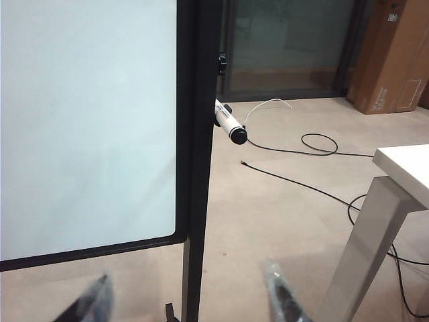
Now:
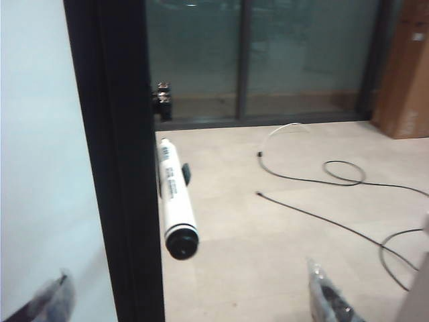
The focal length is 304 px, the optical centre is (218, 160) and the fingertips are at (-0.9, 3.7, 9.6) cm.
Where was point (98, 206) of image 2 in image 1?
[177, 122]
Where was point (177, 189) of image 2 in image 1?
[228, 114]
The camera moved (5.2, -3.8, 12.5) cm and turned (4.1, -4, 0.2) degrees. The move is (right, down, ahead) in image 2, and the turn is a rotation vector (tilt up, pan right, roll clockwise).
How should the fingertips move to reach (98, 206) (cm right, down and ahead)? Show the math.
Same point in image 1: (177, 122)
Lens distortion: small
Without the rotation = (177, 122) rotated by (-4.1, 4, -0.2) degrees = (199, 144)
Disparity in x = 199 − 98 = 101 px
Pixels from centre = 199 − 218 = -19 px
Depth = (focal length × move right − pixels from centre × move ahead) / disparity = (304 × 5.2 − (-19) × 12.5) / 101 = (1580.8 − (-237.5)) / 101 = 1818.3 / 101 = 18.0 cm
Right of the camera = (x − centre x) × depth / focal length = (98 − 218) × 18.0 / 304 = -7.1 cm
Down from the camera = (y − centre y) × depth / focal length = (206 − 160) × 18.0 / 304 = 2.7 cm
From the fingertips = (right, down, depth) − fingertips = (-7.1, 2.7, 18.0) − (-0.9, 3.7, 9.6) = (-6.2, -1.0, 8.4) cm
Would closing now pinch that exact spot? no
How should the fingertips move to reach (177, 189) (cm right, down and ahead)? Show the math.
Same point in image 1: (228, 114)
Lens distortion: small
Without the rotation = (228, 114) rotated by (-4.1, 4, -0.2) degrees = (249, 136)
Disparity in x = 249 − 177 = 72 px
Pixels from centre = 249 − 218 = 31 px
Depth = (focal length × move right − pixels from centre × move ahead) / disparity = (304 × 5.2 − 31 × 12.5) / 72 = (1580.8 − 387.5) / 72 = 1193.3 / 72 = 16.6 cm
Right of the camera = (x − centre x) × depth / focal length = (177 − 218) × 16.6 / 304 = -2.2 cm
Down from the camera = (y − centre y) × depth / focal length = (189 − 160) × 16.6 / 304 = 1.6 cm
From the fingertips = (right, down, depth) − fingertips = (-2.2, 1.6, 16.6) − (-0.9, 3.7, 9.6) = (-1.3, -2.1, 7.0) cm
Would closing now pinch that exact spot? no
